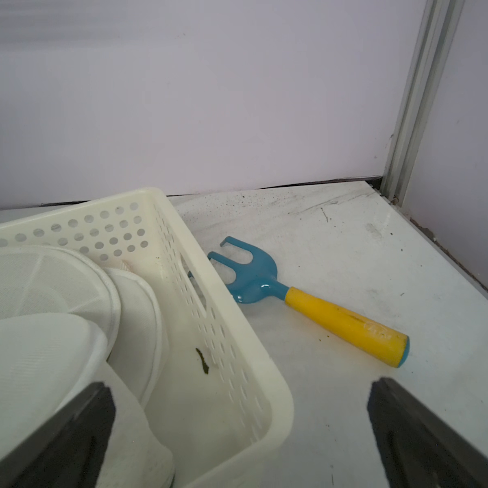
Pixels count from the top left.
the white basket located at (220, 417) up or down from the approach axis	Down
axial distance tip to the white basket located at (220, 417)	5.4 centimeters
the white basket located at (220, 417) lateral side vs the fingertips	Left
